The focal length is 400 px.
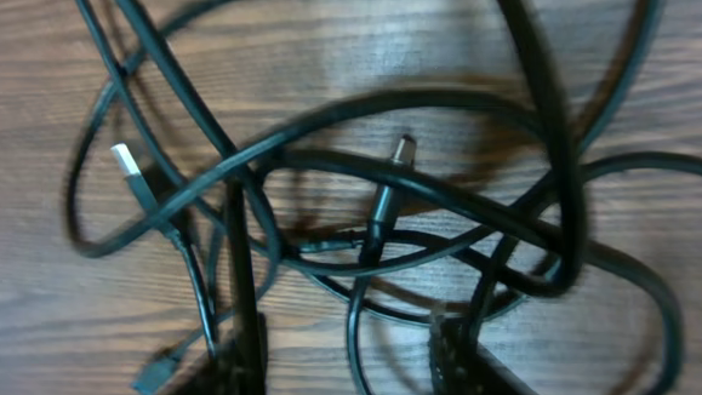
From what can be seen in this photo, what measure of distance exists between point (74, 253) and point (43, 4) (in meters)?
0.12

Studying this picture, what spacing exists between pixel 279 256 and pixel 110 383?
6.24 inches

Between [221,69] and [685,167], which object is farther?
[221,69]

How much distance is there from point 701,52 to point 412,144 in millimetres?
81

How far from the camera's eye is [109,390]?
0.758 ft

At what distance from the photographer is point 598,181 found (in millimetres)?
121

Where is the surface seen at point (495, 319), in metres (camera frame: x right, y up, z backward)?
(0.054, -0.046, -0.147)

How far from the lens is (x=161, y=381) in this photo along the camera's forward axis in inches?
8.26

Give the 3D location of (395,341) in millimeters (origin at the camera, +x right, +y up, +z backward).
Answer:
(19, -60, -164)

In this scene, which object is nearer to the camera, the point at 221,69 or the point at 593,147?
the point at 593,147

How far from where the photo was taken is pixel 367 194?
0.472 feet

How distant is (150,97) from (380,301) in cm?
12.2

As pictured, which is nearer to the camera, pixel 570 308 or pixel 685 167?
pixel 685 167

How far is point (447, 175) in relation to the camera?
0.13 metres

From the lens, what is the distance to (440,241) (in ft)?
0.46

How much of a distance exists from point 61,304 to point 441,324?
22.3cm

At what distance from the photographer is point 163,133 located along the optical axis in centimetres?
15.9

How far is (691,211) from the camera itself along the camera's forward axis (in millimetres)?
116

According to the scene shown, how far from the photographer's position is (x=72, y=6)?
5.93 inches

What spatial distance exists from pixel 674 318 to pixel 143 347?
0.771 ft

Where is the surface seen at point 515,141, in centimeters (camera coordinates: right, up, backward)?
(5.2, 1.8, -12.4)
